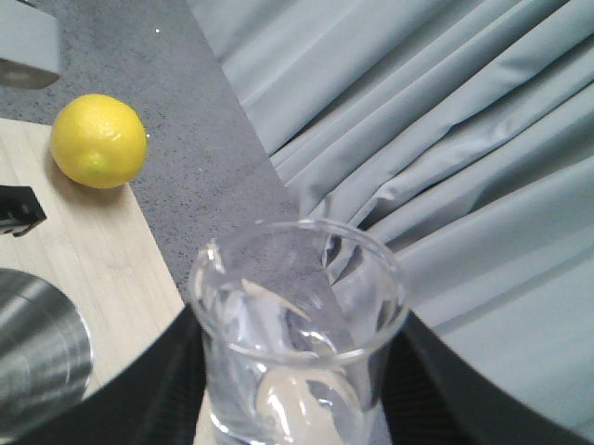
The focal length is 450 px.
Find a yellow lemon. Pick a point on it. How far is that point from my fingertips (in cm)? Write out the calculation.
Where the fingertips would meet: pixel (302, 335), depth ≈ 11.7 cm
Yellow lemon: pixel (97, 141), depth ≈ 30.9 cm
Ahead = object depth - fingertip depth = 30.9 - 11.7 = 19.2 cm
Right of the fingertips ≈ -13.7 cm
Down from the fingertips ≈ -8.0 cm
Straight-line distance = √(ahead² + right² + down²) = √(19.2² + (-13.7)² + (-8.0)²) = 24.9 cm
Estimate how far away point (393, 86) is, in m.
0.625
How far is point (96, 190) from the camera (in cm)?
36.1
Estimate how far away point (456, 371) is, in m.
0.082
